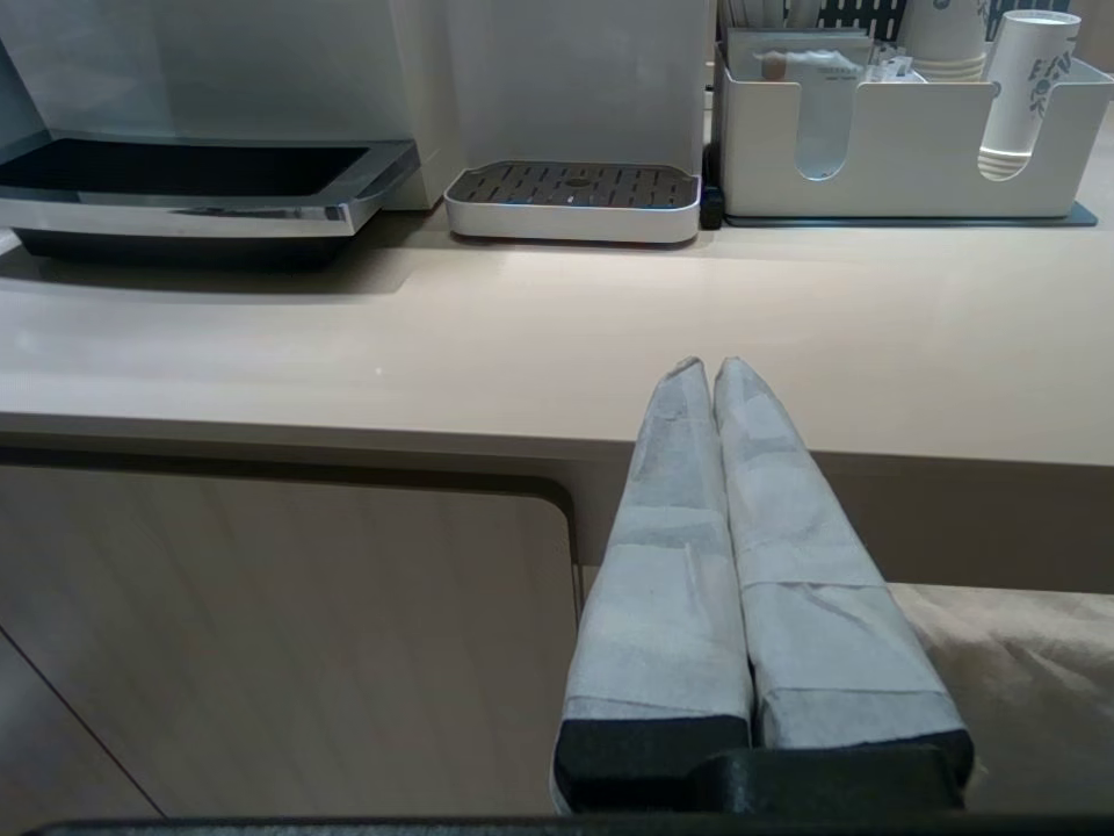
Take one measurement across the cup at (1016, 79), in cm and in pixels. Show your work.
Actual size ≈ 4.7 cm
Edges: (986, 73), (1053, 87)
Size in the image = sqrt((1053 - 986)^2 + (87 - 73)^2) = 68 px
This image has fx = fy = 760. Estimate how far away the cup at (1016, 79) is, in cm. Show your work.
Distance from the camera = focal length * actual size / size in the image = 760 * 4.7 / 68 = 52.5 cm
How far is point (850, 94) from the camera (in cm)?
52.6
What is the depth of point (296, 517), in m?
0.413
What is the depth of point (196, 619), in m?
0.486
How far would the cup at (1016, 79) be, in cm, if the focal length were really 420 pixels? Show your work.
Distance from the camera = focal length * actual size / size in the image = 420 * 4.7 / 68 = 29.0 cm
